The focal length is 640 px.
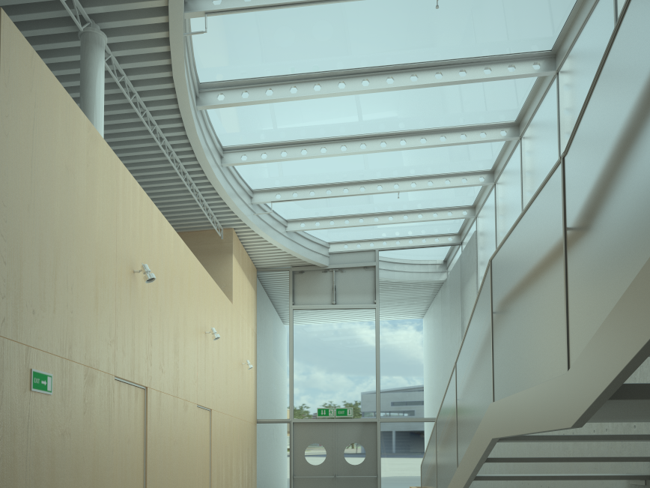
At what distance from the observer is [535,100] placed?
9522 mm

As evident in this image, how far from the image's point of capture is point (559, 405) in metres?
2.85

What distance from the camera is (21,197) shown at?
4.48 m

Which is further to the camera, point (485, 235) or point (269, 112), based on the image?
point (485, 235)

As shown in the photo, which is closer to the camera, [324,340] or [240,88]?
[240,88]

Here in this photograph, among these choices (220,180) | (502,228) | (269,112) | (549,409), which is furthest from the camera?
(502,228)

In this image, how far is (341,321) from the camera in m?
14.7

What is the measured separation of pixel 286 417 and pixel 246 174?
5.65 meters

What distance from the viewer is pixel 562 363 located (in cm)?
291

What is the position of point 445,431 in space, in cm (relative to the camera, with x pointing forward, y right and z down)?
(633, 126, 188)

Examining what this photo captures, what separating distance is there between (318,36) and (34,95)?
12.8 feet

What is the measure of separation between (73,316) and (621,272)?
4085 millimetres

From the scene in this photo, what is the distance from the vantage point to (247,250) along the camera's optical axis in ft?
45.2

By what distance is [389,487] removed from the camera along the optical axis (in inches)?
530

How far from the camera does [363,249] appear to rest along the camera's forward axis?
1521 cm

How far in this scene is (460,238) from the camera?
599 inches

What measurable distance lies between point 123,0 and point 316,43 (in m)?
2.36

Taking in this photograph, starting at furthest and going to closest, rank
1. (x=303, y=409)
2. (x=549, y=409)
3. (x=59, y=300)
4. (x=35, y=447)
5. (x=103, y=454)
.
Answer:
(x=303, y=409), (x=103, y=454), (x=59, y=300), (x=35, y=447), (x=549, y=409)

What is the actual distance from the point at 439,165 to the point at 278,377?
589cm

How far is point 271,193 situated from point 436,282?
4.85 m

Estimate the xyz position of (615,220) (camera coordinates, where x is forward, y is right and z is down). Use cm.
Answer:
(246, 107, -8)

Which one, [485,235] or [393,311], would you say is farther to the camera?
[393,311]

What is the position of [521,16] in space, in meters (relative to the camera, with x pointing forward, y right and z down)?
(8.00, 2.18, -2.40)
